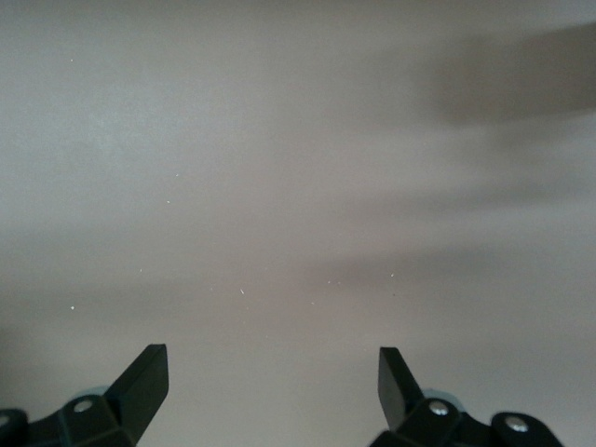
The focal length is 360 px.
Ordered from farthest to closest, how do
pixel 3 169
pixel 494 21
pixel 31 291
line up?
pixel 31 291
pixel 3 169
pixel 494 21

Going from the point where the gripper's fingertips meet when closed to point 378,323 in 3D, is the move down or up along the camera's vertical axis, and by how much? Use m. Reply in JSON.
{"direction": "down", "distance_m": 0.069}

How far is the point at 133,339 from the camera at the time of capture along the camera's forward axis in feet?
1.549

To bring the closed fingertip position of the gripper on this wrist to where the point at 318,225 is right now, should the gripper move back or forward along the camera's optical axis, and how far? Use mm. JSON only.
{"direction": "forward", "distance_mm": 281}

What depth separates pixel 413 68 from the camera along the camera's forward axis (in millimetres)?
412

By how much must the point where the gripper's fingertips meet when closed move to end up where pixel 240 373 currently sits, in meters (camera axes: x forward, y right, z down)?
(0.318, -0.069, 0.140)

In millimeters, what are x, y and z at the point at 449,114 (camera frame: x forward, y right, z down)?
(421, 175, -130)

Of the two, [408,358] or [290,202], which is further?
[408,358]

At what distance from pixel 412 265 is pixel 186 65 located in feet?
1.185

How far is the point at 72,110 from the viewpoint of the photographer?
41.9cm

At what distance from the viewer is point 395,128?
1.392 ft

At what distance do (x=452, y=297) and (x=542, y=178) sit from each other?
182 mm

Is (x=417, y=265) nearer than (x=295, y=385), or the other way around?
(x=417, y=265)

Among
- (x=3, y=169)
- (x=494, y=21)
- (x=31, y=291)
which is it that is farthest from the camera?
(x=31, y=291)

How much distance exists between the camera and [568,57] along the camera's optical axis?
0.410 meters

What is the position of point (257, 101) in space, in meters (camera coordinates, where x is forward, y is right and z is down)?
(0.418, -0.050, -0.144)

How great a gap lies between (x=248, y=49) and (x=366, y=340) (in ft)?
1.266

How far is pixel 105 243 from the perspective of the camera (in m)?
0.449

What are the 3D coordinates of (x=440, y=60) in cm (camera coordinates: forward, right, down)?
(41.1, 16.0, -18.9)

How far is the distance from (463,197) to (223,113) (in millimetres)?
305

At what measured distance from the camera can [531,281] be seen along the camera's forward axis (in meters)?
0.458

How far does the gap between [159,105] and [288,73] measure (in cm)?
15.5

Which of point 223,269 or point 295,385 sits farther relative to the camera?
point 295,385

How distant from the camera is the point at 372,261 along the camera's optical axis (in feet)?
1.487

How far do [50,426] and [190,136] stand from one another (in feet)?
1.203

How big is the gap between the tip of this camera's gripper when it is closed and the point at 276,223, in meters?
0.288

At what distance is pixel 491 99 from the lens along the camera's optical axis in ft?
1.372
